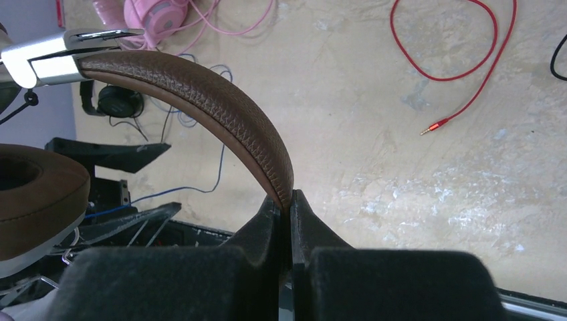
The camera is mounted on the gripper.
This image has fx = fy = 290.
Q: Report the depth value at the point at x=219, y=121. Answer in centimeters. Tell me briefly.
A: That's 10 centimetres.
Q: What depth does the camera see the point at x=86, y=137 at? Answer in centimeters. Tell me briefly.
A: About 69 centimetres.
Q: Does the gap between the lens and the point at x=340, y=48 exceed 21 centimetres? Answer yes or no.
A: Yes.
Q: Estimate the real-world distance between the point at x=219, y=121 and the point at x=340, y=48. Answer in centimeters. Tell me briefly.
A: My estimate is 37 centimetres.
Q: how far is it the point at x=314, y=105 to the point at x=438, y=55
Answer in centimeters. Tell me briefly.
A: Roughly 18 centimetres.
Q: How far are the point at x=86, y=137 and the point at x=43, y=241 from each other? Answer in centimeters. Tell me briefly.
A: Around 66 centimetres, point to point.
